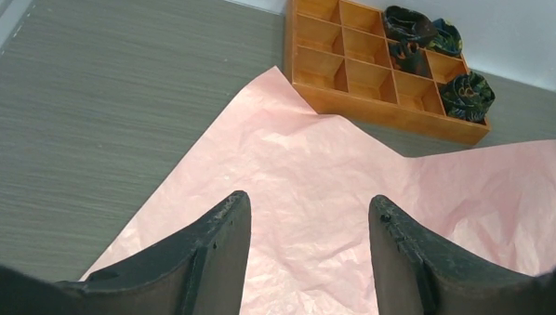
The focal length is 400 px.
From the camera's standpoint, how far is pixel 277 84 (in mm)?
567

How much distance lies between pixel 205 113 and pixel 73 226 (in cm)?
21.1

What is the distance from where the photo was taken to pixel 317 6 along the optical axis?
727 mm

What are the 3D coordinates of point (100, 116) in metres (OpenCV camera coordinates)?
(-0.212, -0.050, 0.505)

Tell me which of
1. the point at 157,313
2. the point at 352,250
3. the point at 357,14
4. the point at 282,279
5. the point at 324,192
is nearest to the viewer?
the point at 157,313

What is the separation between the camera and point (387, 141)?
24.11 inches

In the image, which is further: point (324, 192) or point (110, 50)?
point (110, 50)

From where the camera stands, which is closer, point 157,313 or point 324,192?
point 157,313

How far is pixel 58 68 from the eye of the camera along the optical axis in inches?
20.88

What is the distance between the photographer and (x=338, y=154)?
1.864 feet

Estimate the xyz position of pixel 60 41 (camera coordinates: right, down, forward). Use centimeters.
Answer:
(-28.7, -15.5, 55.9)

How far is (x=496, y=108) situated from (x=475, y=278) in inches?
31.69

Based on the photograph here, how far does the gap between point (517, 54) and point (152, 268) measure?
939 millimetres

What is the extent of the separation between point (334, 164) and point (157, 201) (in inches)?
9.37

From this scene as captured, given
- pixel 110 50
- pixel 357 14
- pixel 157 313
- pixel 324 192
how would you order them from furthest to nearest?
pixel 357 14
pixel 110 50
pixel 324 192
pixel 157 313

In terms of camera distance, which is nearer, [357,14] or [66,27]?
[66,27]

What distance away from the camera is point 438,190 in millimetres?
533

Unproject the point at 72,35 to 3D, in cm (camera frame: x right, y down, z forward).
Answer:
(-27.9, -16.6, 57.1)

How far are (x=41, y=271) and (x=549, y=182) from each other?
0.517 meters

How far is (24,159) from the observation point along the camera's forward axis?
449mm

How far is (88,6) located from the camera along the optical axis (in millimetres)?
612

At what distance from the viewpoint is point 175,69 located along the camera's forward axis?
0.583 metres

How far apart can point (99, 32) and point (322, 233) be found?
41.9 cm
